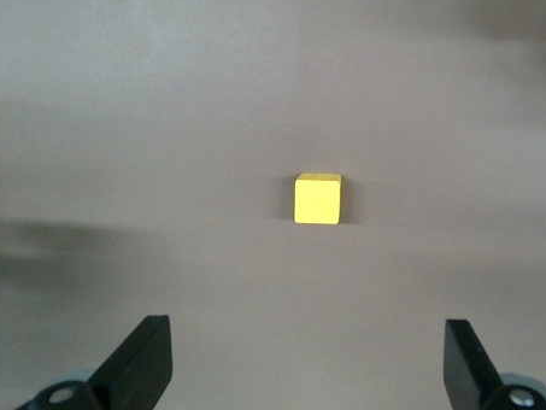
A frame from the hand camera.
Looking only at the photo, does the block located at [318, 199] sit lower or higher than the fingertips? higher
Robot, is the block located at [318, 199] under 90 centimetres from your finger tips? yes
